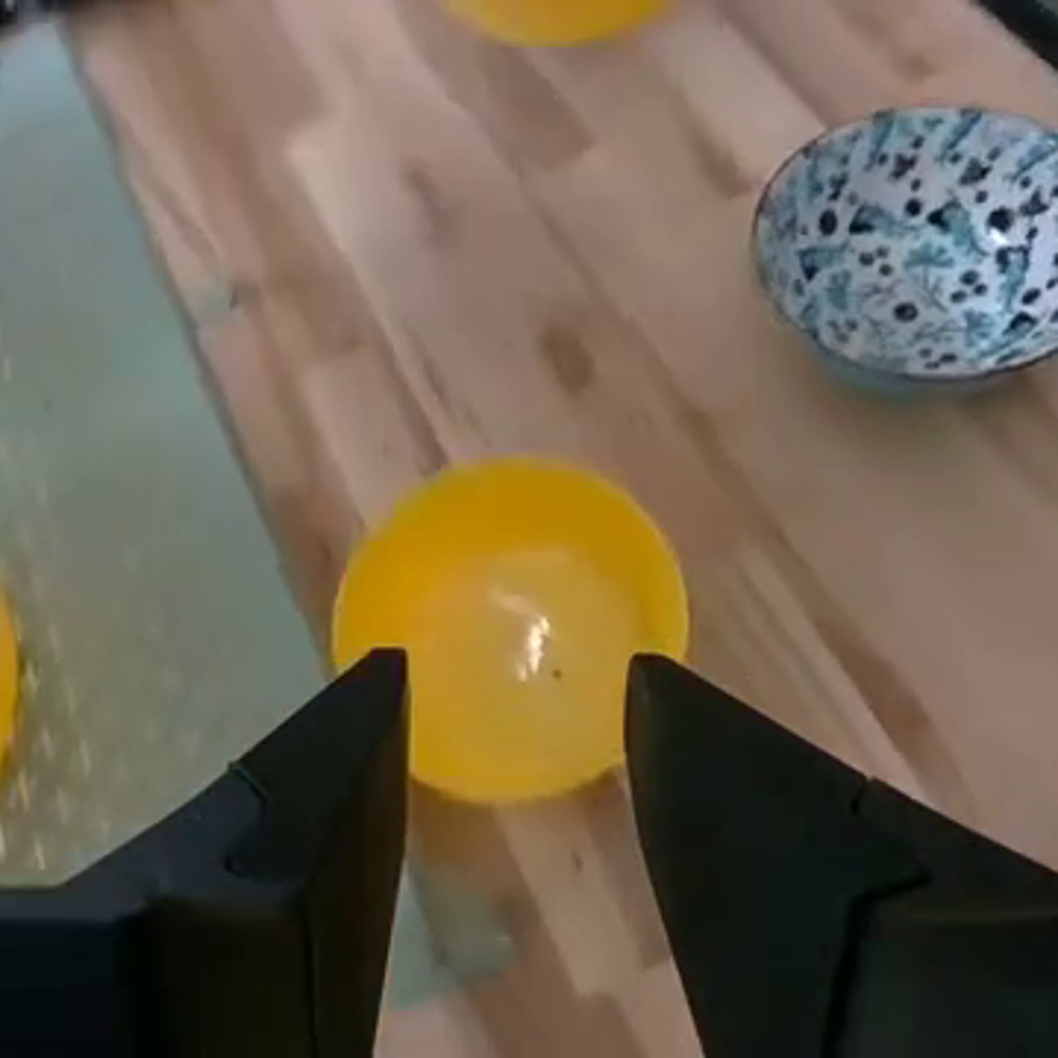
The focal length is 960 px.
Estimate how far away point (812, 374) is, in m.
0.394
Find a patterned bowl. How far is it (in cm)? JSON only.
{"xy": [941, 224], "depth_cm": 38.7}
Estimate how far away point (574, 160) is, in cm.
46.4
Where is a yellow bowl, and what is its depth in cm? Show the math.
Pixel: (515, 574)
Edges: (421, 491), (613, 762)
Apparent size = √((613 − 421)² + (762 − 491)²) = 332 px
Real size ≈ 11.9 cm
Depth = focal length × real size ÷ apparent size = 960 × 11.9 ÷ 332 = 34.4 cm
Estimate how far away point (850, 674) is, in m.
0.344
